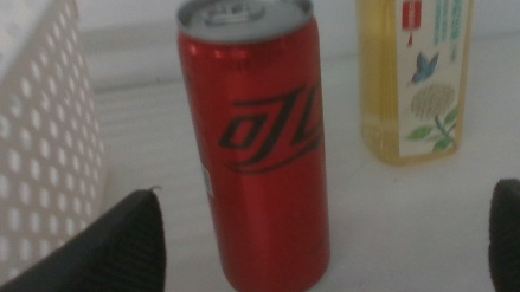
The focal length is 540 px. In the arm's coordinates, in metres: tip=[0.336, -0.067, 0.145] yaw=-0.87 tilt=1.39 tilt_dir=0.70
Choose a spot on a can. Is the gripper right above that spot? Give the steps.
Can: at (256, 177)
Going straight down, the gripper lands: below the picture
Gap right in the picture ≈ -0.025 m
Gap up in the picture ≈ 0.085 m
Picture right, in the arm's axes = (cos(yaw), sin(yaw)) = (cos(-0.87), sin(-0.87)) = (0.645, -0.764)
Picture up, in the arm's axes = (-sin(yaw), cos(yaw)) = (0.764, 0.645)
Move = gap right * picture right + gap up * picture up = -0.025 * (0.645, -0.764) + 0.085 * (0.764, 0.645) = (0.049, 0.074) m
Goal = tip + move = (0.336, -0.067) + (0.049, 0.074) = (0.385, 0.007) m
Length of the move = sqrt(0.049^2 + 0.074^2) = 0.089 m
Lined up (within 0.02 m)? 0.089 >= 0.02, so no
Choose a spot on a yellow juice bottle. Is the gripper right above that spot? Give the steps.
Yellow juice bottle: at (418, 34)
Going straight down, the gripper lands: below the picture
Gap right in the picture ≈ 0.060 m
Gap up in the picture ≈ 0.189 m
Picture right, in the arm's axes = (cos(yaw), sin(yaw)) = (cos(-0.87), sin(-0.87)) = (0.645, -0.764)
Picture up, in the arm's axes = (-sin(yaw), cos(yaw)) = (0.764, 0.645)
Move = gap right * picture right + gap up * picture up = 0.060 * (0.645, -0.764) + 0.189 * (0.764, 0.645) = (0.183, 0.076) m
Goal = tip + move = (0.336, -0.067) + (0.183, 0.076) = (0.519, 0.009) m
Length of the move = sqrt(0.183^2 + 0.076^2) = 0.198 m
Lined up (within 0.02 m)? 0.198 >= 0.02, so no
